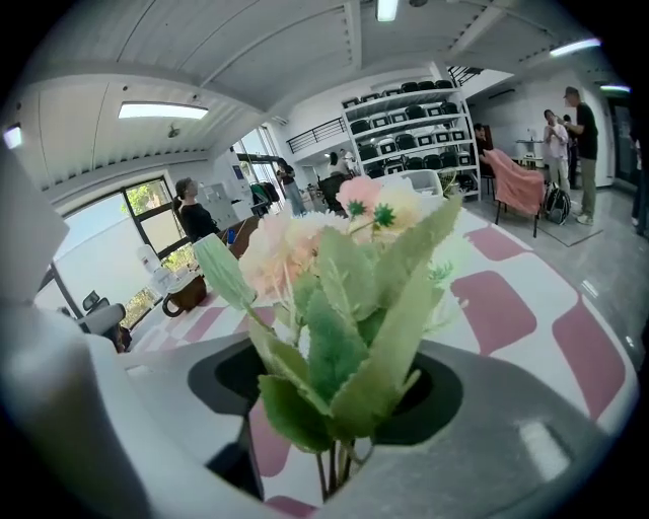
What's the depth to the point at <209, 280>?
19.7 centimeters
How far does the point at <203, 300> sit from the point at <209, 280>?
18.0 centimeters
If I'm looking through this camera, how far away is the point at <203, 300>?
31.1 centimeters
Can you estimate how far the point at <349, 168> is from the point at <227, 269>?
371.4 centimeters
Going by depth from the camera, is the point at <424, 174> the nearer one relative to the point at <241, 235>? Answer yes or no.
yes
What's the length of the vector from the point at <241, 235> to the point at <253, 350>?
40.1 centimeters
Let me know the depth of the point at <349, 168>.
321.2 centimeters
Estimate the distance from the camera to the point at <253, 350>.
7.0 centimeters
